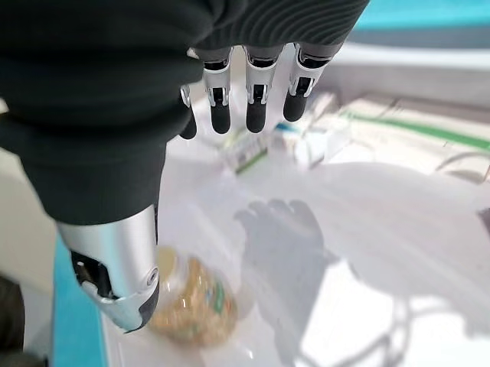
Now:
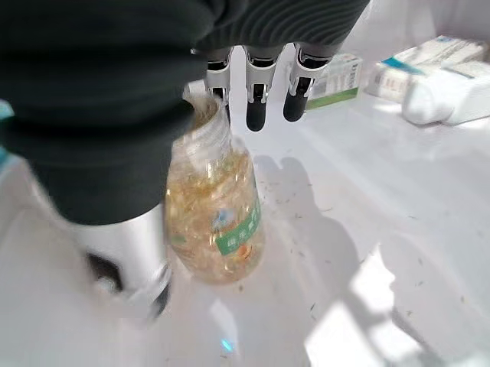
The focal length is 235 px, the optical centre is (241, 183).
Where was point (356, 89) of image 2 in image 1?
[265, 151]
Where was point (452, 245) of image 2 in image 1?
[343, 247]
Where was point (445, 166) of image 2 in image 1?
[330, 192]
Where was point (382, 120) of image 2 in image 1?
[288, 169]
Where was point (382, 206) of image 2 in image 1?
[302, 236]
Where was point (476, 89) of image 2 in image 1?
[330, 137]
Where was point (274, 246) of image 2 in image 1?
[248, 291]
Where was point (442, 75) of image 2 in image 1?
[309, 134]
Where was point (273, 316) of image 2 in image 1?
[261, 338]
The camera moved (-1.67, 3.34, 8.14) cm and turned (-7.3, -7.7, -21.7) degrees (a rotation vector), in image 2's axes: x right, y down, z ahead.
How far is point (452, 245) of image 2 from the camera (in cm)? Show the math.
Same point in image 1: (343, 247)
Lens distortion: small
With the camera's turn undone = (343, 247) rotated by (7.3, 7.7, 21.7) degrees = (351, 259)
Shift in x = 351 - 452 = -101 px
Pixels from centre = 351 - 241 = 110 px
Depth = (focal length * move right - pixels from centre * move ahead) / shift = (235 * (-1.67) - 110 * 8.14) / (-101) = (-392.45 - 895.4) / (-101) = -1287.85 / (-101) = 12.8 cm
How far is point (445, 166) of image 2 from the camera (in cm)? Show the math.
Same point in image 1: (330, 192)
Lens distortion: small
With the camera's turn undone = (330, 192) rotated by (7.3, 7.7, 21.7) degrees = (362, 203)
Shift in x = 362 - 445 = -83 px
Pixels from centre = 362 - 241 = 121 px
Depth = (focal length * move right - pixels from centre * move ahead) / shift = (235 * (-1.67) - 121 * 8.14) / (-83) = (-392.45 - 984.94) / (-83) = -1377.39 / (-83) = 16.6 cm
